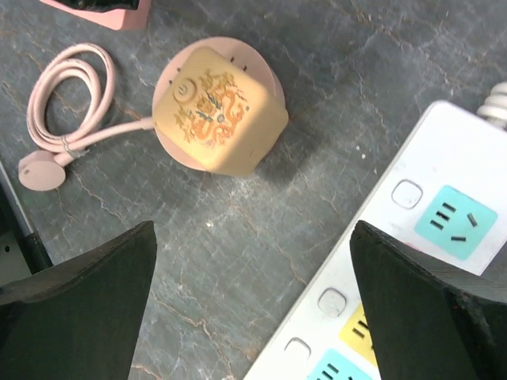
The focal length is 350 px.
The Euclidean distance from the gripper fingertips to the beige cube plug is 2.8 inches.
